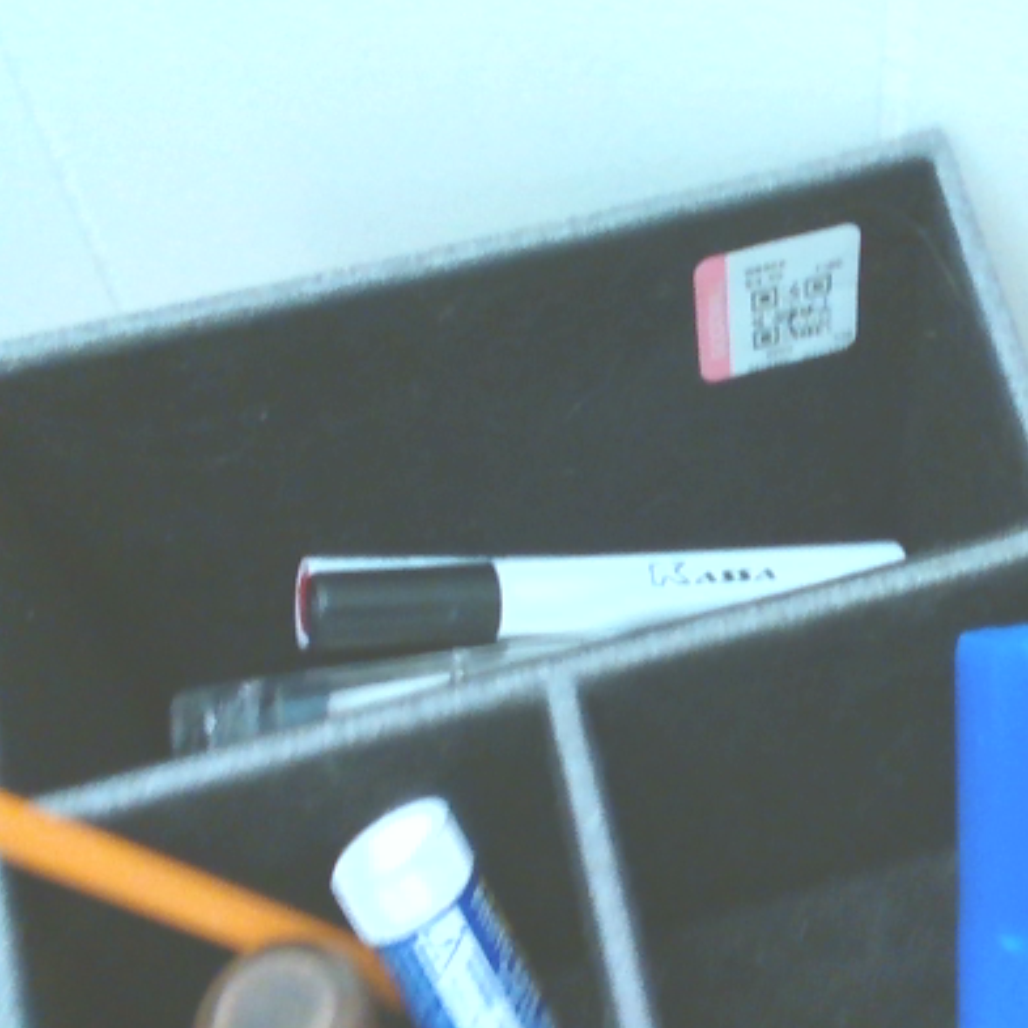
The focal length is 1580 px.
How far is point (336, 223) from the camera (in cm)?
36.9
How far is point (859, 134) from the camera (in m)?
0.32
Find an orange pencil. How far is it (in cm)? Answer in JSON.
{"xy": [64, 856], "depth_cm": 24.6}
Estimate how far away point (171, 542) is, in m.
0.32
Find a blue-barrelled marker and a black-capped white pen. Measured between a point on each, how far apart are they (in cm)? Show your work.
Blue-barrelled marker: at (459, 953), depth: about 27.9 cm
Black-capped white pen: at (587, 597), depth: about 32.3 cm
Offset across the image: about 6.2 cm
Depth offset = 32.3 - 27.9 = 4.4 cm
Straight-line distance = sqrt(offset across the image^2 + depth offset^2) = sqrt(6.2^2 + 4.4^2) = 7.6 cm
